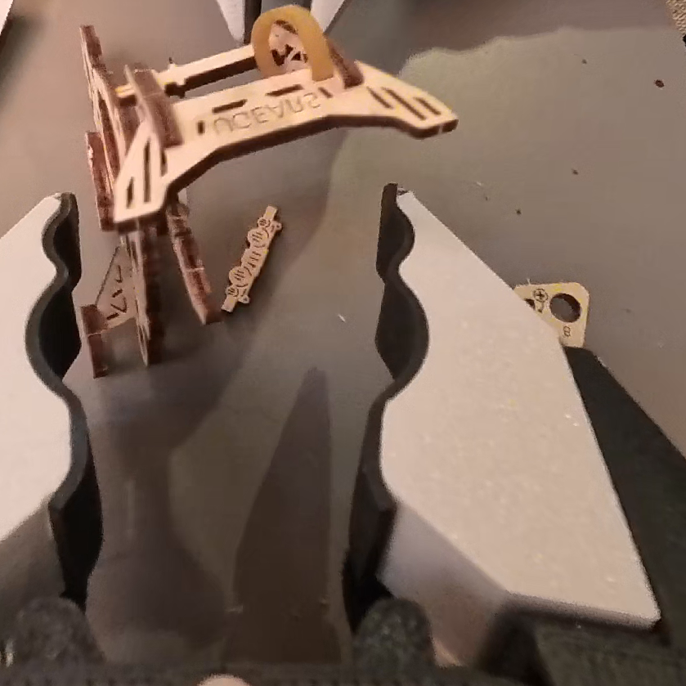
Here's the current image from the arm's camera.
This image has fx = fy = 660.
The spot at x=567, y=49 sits 0.22 metres from the camera.
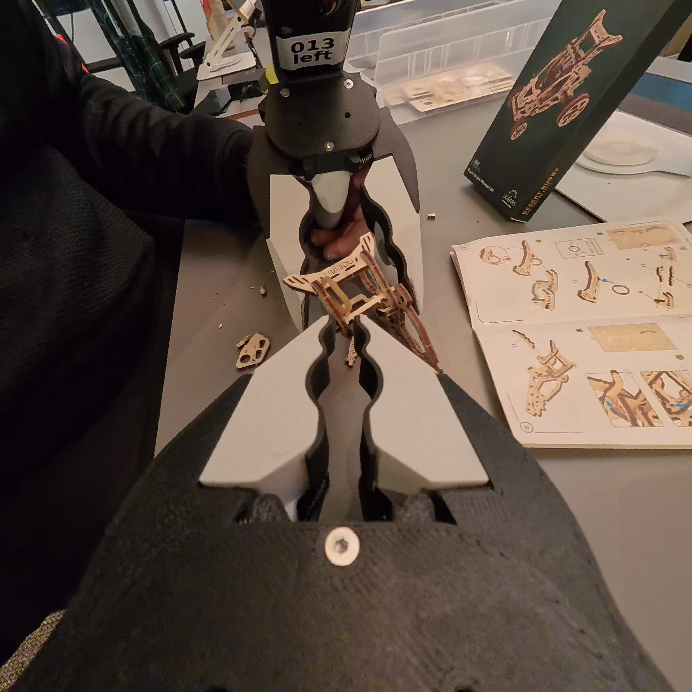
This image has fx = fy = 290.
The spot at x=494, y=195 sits 0.28 metres from the camera.
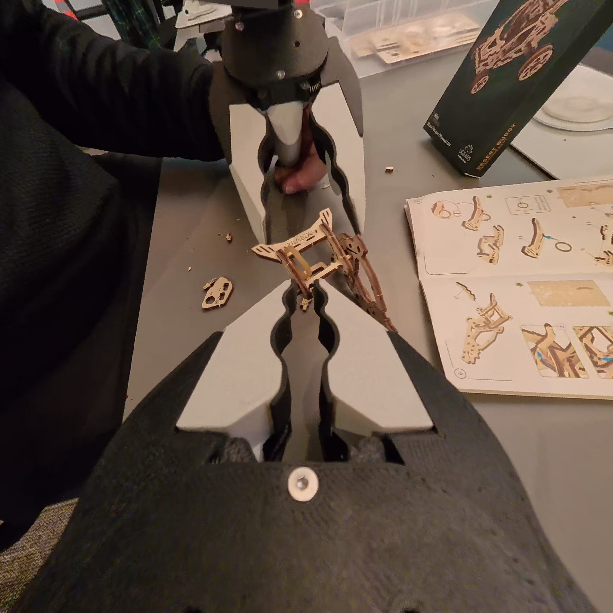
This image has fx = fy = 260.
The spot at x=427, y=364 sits 0.08 metres from the camera.
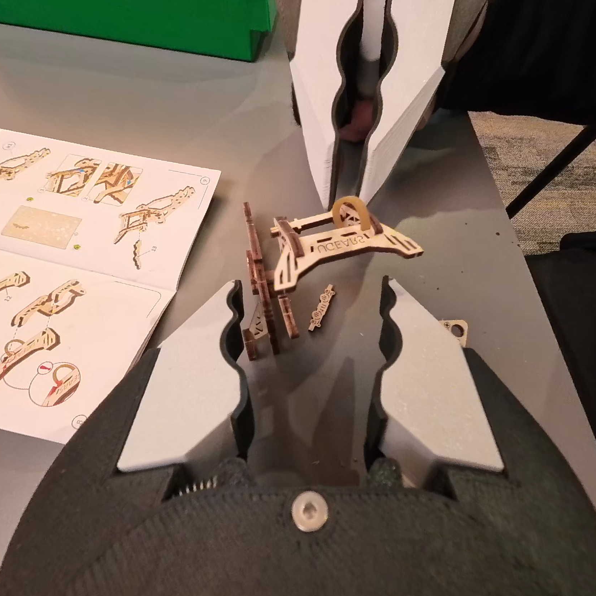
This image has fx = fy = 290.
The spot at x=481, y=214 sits 0.21 metres from the camera.
